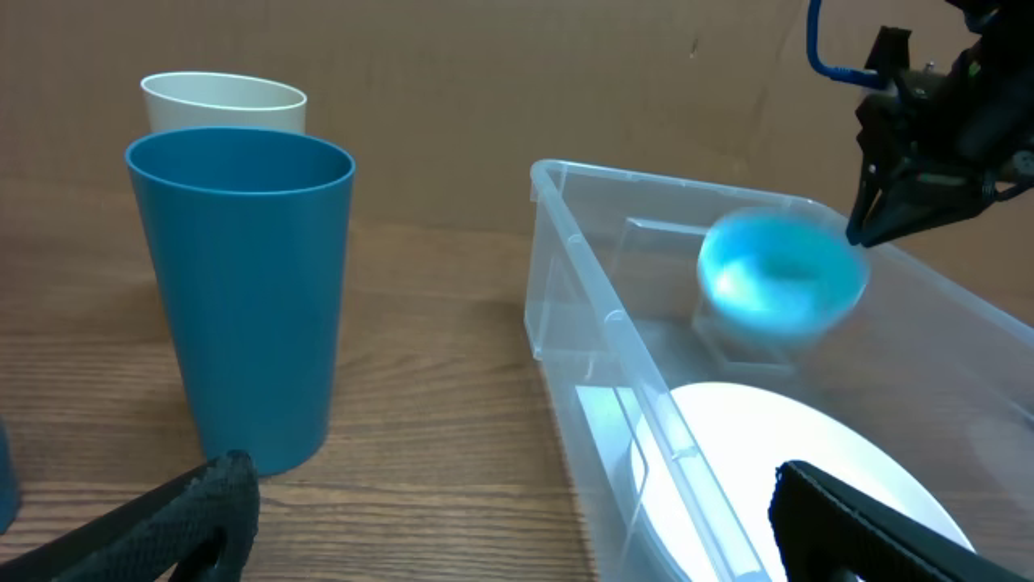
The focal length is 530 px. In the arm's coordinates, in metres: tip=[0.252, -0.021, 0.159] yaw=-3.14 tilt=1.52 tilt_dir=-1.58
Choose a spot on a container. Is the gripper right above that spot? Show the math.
Container: pixel (916, 372)
Spot straight below the gripper: below the picture
Error right in the picture ≈ 0.317 m
Error up in the picture ≈ 0.239 m
Picture right, in the arm's axes = (cos(yaw), sin(yaw)) = (cos(-3.14), sin(-3.14)) = (-1.000, -0.002)
Picture up, in the arm's axes = (-sin(yaw), cos(yaw)) = (0.002, -1.000)
Move = error right × picture right + error up × picture up = 0.317 × (-1.000, -0.002) + 0.239 × (0.002, -1.000) = (-0.317, -0.240) m
Goal = tip + move = (0.252, -0.021) + (-0.317, -0.240) = (-0.065, -0.261) m
Length of the move = √((-0.317)² + (-0.240)²) = 0.398 m
Lined up (within 0.02 m)? 0.398 ≥ 0.02, so no
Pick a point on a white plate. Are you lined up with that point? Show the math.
White plate: pixel (760, 430)
Spot straight below the gripper: below the picture
Error right in the picture ≈ 0.189 m
Error up in the picture ≈ 0.192 m
Picture right, in the arm's axes = (cos(yaw), sin(yaw)) = (cos(-3.14), sin(-3.14)) = (-1.000, -0.002)
Picture up, in the arm's axes = (-sin(yaw), cos(yaw)) = (0.002, -1.000)
Move = error right × picture right + error up × picture up = 0.189 × (-1.000, -0.002) + 0.192 × (0.002, -1.000) = (-0.189, -0.192) m
Goal = tip + move = (0.252, -0.021) + (-0.189, -0.192) = (0.063, -0.213) m
Length of the move = √((-0.189)² + (-0.192)²) = 0.269 m
Lined up (within 0.02 m)? 0.269 ≥ 0.02, so no
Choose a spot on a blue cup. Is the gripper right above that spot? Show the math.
Blue cup: pixel (264, 251)
Spot straight below the gripper: below the picture
Error right in the picture ≈ -0.099 m
Error up in the picture ≈ 0.125 m
Picture right, in the arm's axes = (cos(yaw), sin(yaw)) = (cos(-3.14), sin(-3.14)) = (-1.000, -0.002)
Picture up, in the arm's axes = (-sin(yaw), cos(yaw)) = (0.002, -1.000)
Move = error right × picture right + error up × picture up = -0.099 × (-1.000, -0.002) + 0.125 × (0.002, -1.000) = (0.099, -0.125) m
Goal = tip + move = (0.252, -0.021) + (0.099, -0.125) = (0.351, -0.146) m
Length of the move = √(0.099² + (-0.125)²) = 0.159 m
Lined up (within 0.02 m)? 0.159 ≥ 0.02, so no
